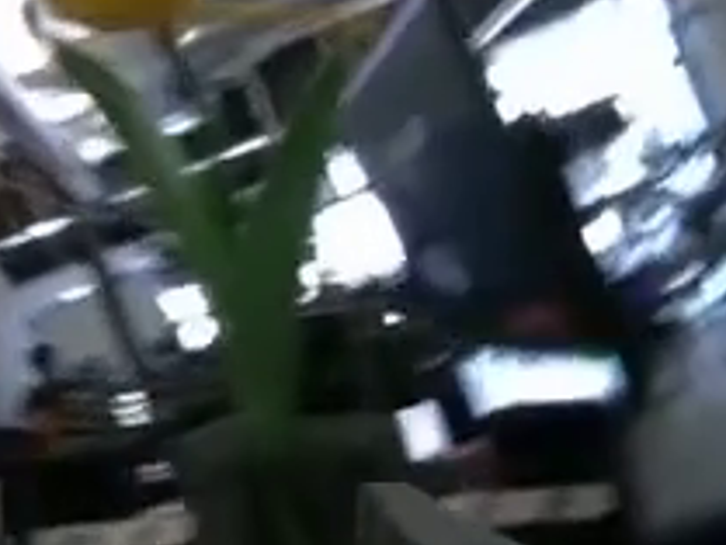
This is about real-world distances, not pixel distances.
Now find how far point column 8, row 345 is from point column 543, row 64. Reply in plain English. -> I get 2.61 m.
If you measured straight from point column 415, row 39 to point column 696, row 303 with a ruler, what would you get? Reply in plain English. -> Just about 4.05 m.
How far off is point column 703, row 237 from whoever took this picture? Reply in plain English. -> 4.88 m.
What distance separates point column 717, row 32 from point column 703, row 237? Reply in plain English. -> approx 0.79 m
Find the distance between point column 717, row 32 and the camera. Reply in plain English. -> 4.84 m from the camera.
how much further back is point column 543, row 64 compared to point column 415, row 39
Reply in plain English. -> 4.08 m.
Judge whether point column 668, row 529 lies more than 2 m away from the camera. -> No.
